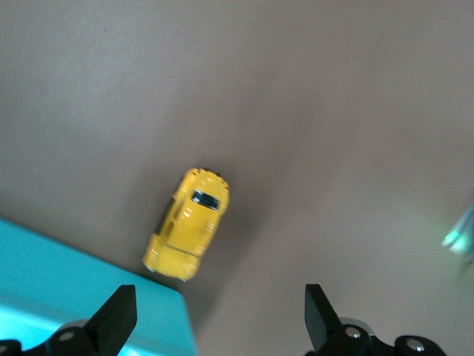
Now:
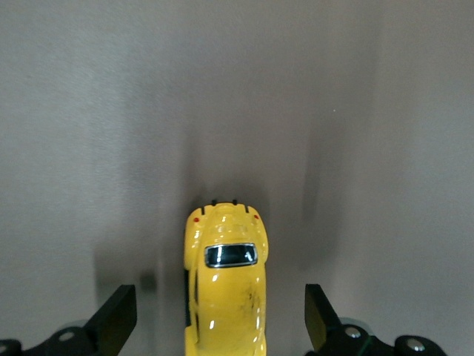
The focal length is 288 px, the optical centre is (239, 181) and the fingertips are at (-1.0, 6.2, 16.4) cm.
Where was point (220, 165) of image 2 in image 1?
[219, 150]
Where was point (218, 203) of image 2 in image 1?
[209, 171]
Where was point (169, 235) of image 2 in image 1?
[173, 174]
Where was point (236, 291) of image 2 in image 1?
[200, 219]
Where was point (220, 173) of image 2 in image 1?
[217, 154]
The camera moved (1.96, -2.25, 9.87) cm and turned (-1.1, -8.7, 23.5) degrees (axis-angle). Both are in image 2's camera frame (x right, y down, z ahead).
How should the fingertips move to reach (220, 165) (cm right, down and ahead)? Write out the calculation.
In image 1: (219, 150)
Lens distortion: small
With the camera's turn undone = (219, 150) rotated by (1.1, 8.7, -23.5) degrees = (250, 146)
Disparity in x = 250 - 220 = 30 px
Pixels from centre = 250 - 239 = 11 px
Depth = (focal length * move right - pixels from centre * move ahead) / disparity = (288 * 1.96 - 11 * 9.87) / 30 = (564.48 - 108.57) / 30 = 455.91 / 30 = 15.2 cm
Right of the camera = (x - centre x) * depth / focal length = (220 - 239) * 15.2 / 288 = -1.0 cm
Down from the camera = (y - centre y) * depth / focal length = (165 - 181) * 15.2 / 288 = -0.8 cm
From the fingertips = (right, down, depth) - fingertips = (-1.0, -0.8, 15.2) - (-1.0, 6.2, 16.4) = (0.0, -7.0, -1.2) cm
Is that point where the fingertips would close? no
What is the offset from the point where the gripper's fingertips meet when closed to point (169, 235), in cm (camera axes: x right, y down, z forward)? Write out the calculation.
In image 1: (173, 174)
Lens distortion: small
With the camera's turn undone = (173, 174) rotated by (1.1, 8.7, -23.5) degrees = (218, 186)
Disparity in x = 218 - 169 = 49 px
Pixels from centre = 218 - 239 = -21 px
Depth = (focal length * move right - pixels from centre * move ahead) / disparity = (288 * 1.96 - (-21) * 9.87) / 49 = (564.48 - (-207.27)) / 49 = 771.75 / 49 = 15.8 cm
Right of the camera = (x - centre x) * depth / focal length = (169 - 239) * 15.8 / 288 = -3.8 cm
Down from the camera = (y - centre y) * depth / focal length = (235 - 181) * 15.8 / 288 = 3.0 cm
From the fingertips = (right, down, depth) - fingertips = (-3.8, 3.0, 15.8) - (-1.0, 6.2, 16.4) = (-2.8, -3.2, -0.6) cm
Is that point where the fingertips would close? no
